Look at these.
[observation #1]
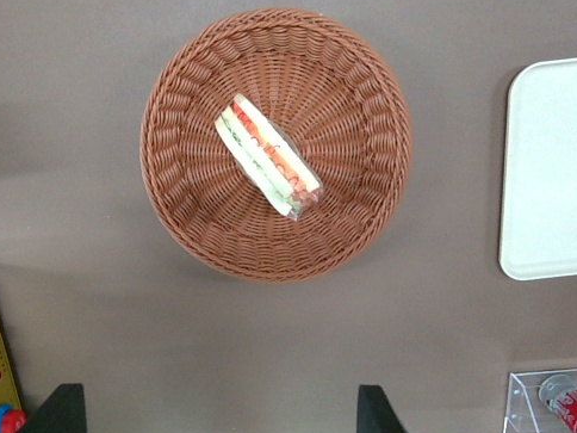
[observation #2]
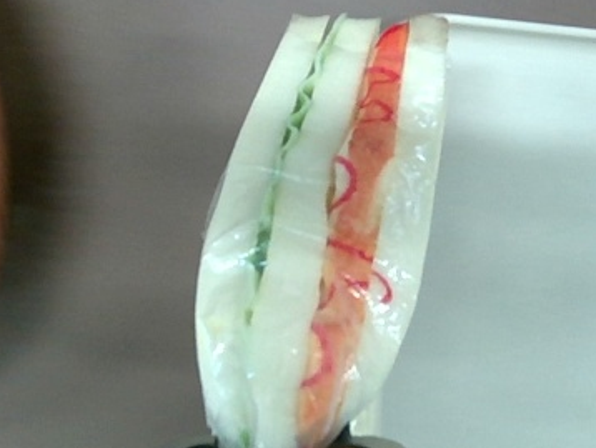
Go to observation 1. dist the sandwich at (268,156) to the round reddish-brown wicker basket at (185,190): 13.3 centimetres.
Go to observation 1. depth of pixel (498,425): 68.4 centimetres.
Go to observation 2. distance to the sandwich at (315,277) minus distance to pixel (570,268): -15.5 centimetres.
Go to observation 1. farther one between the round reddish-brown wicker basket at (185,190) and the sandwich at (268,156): The round reddish-brown wicker basket.
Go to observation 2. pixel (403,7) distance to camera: 25.9 centimetres.
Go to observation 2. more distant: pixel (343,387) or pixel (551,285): Pixel (551,285).
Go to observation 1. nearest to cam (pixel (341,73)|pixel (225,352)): Pixel (341,73).
